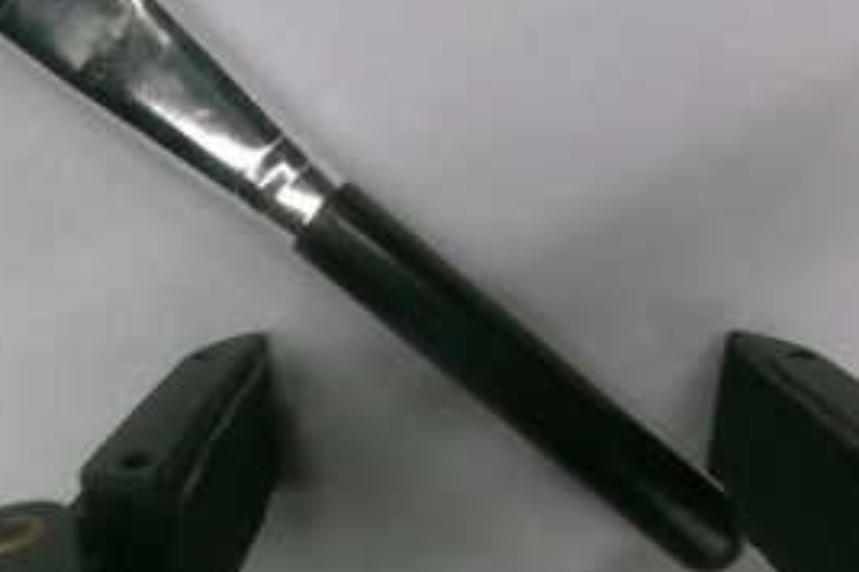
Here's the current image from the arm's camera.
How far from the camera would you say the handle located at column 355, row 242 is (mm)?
About 80 millimetres.
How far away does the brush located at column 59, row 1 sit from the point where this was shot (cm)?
I'd estimate 8 centimetres.
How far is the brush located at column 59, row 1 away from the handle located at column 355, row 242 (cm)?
About 4 centimetres, straight-line.
